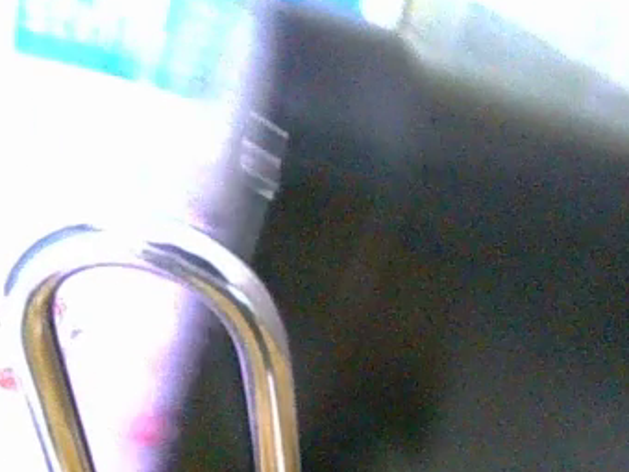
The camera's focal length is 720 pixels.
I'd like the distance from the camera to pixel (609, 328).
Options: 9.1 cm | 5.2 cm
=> 9.1 cm
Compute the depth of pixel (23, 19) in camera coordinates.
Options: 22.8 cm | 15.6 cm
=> 22.8 cm
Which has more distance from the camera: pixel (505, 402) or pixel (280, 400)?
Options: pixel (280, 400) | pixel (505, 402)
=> pixel (505, 402)
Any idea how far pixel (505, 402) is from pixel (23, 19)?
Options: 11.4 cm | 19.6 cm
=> 19.6 cm
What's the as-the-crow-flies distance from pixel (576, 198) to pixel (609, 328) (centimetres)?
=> 2.0 cm
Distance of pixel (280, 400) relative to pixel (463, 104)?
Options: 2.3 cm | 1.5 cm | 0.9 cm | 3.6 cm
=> 3.6 cm
